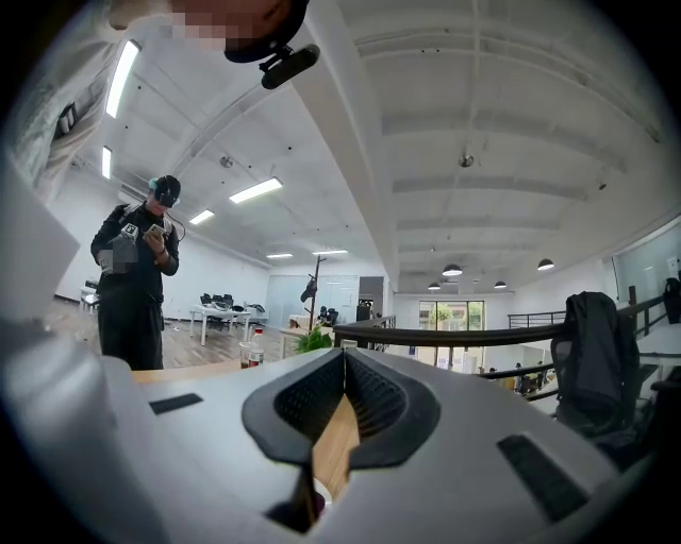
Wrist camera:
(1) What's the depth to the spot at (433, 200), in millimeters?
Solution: 3278 mm
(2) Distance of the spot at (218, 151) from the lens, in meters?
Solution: 2.23 m
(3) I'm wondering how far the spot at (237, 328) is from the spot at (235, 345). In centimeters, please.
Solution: 207 cm
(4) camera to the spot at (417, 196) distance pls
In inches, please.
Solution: 127 in
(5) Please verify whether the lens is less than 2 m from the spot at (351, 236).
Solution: no
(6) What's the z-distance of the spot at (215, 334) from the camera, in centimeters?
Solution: 347 cm
